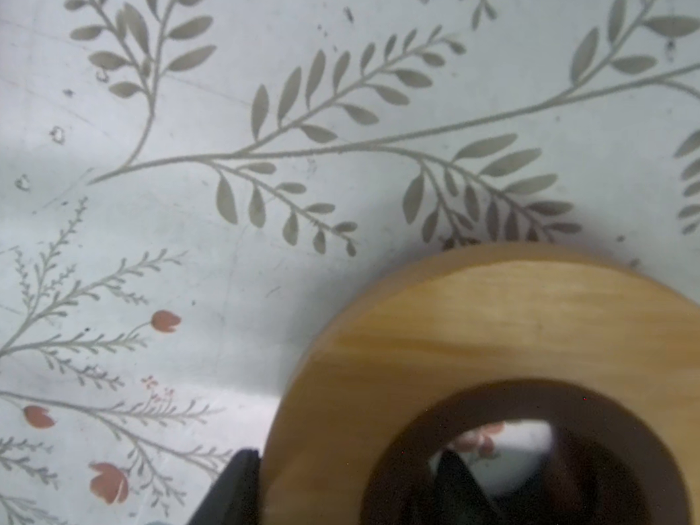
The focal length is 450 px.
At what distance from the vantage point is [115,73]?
0.311ft

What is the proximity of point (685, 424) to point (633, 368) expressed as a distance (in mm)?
13

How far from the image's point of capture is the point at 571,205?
0.097 meters

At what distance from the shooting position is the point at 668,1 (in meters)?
0.085

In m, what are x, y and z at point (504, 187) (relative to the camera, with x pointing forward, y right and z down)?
(0.097, 0.034, -0.016)

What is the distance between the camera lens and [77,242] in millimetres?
106

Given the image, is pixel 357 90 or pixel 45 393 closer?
pixel 357 90

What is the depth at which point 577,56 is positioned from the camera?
3.49 inches

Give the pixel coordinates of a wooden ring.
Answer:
(559, 328)

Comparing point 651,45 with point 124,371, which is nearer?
point 651,45

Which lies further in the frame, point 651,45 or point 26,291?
point 26,291

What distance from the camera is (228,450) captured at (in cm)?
11.9

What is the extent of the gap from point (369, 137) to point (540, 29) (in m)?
0.041

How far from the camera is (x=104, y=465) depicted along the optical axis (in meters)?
0.122

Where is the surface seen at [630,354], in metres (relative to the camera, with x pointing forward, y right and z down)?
(0.077, 0.047, 0.014)

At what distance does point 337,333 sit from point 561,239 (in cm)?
5.5

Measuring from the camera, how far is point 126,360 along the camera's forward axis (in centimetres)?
11.4
